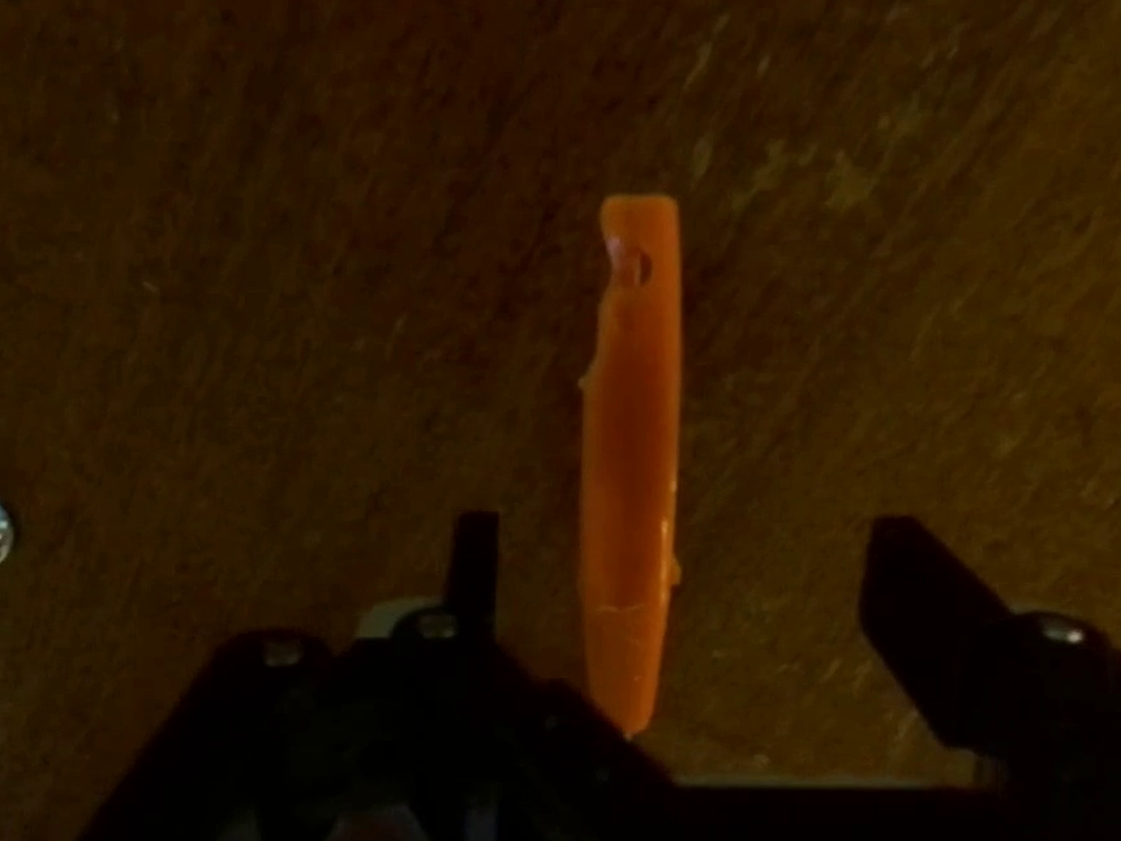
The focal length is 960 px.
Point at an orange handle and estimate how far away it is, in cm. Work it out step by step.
Pixel: (634, 382)
Opposite edges: (581, 463), (677, 465)
Size in the image = √((677 - 581)² + (465 - 463)²) = 96 px
Actual size ≈ 1.7 cm
Distance = focal length · actual size / size in the image = 960 · 1.7 / 96 = 17.0 cm
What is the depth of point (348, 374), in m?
0.209
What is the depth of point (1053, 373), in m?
0.214
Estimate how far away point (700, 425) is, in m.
0.216
